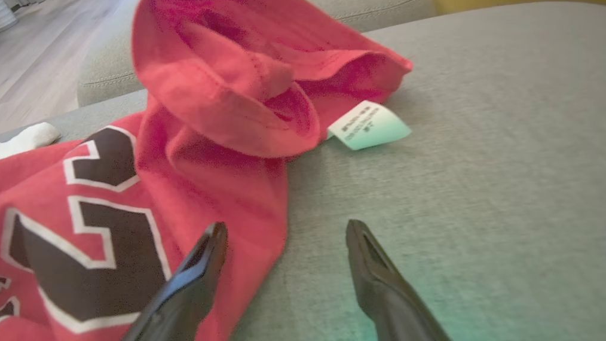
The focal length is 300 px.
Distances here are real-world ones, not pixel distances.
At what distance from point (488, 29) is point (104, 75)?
459 millimetres

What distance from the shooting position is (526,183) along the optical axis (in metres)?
0.133

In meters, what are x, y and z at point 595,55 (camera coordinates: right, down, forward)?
(0.190, -0.075, 0.204)

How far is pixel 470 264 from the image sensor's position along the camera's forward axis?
0.362 feet

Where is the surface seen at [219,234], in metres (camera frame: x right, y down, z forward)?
(-0.028, 0.021, 0.094)

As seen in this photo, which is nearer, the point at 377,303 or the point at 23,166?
the point at 377,303

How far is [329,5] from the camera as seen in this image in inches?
16.64

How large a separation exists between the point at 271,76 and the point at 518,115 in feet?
0.442

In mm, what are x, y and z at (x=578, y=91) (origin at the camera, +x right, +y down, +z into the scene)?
(155, -44, 176)

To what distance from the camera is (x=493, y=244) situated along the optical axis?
0.115 meters

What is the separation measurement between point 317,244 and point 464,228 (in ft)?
0.196

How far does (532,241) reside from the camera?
114 mm

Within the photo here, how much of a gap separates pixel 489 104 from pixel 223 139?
0.152 m

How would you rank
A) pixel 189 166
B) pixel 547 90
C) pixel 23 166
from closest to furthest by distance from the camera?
pixel 189 166, pixel 23 166, pixel 547 90

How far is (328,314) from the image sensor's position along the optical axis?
4.02 inches

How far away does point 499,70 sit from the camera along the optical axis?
0.656ft

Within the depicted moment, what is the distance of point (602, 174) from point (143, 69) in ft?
0.632

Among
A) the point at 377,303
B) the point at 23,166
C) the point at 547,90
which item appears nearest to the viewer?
the point at 377,303

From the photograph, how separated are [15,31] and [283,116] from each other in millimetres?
3177

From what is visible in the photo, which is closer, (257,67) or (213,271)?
(213,271)

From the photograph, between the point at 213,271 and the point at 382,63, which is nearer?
the point at 213,271

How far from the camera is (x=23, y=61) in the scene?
1601mm

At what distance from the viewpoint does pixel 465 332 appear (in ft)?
0.311
